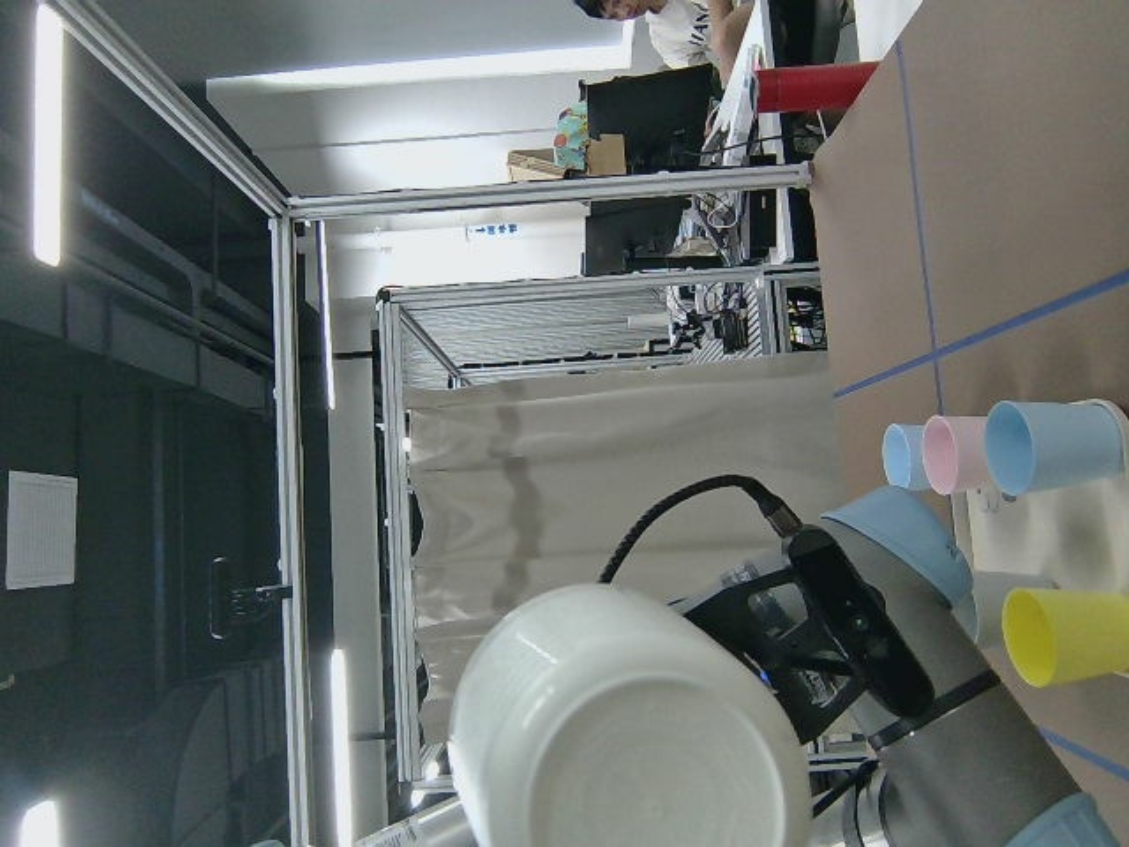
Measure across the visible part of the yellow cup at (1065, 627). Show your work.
Physical size ≈ 6.7 cm
Edge pixels: (1065, 592), (1065, 682)
Apparent size = 682 - 592 = 90 px
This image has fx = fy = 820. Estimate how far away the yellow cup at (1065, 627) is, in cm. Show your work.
Distance = focal length × physical size / apparent size = 820 × 6.7 / 90 = 61.0 cm
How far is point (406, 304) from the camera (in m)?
2.130
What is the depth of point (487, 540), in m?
1.961
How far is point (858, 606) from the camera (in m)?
0.348
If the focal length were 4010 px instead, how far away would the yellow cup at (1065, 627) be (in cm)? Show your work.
Distance = focal length × physical size / apparent size = 4010 × 6.7 / 90 = 298.5 cm
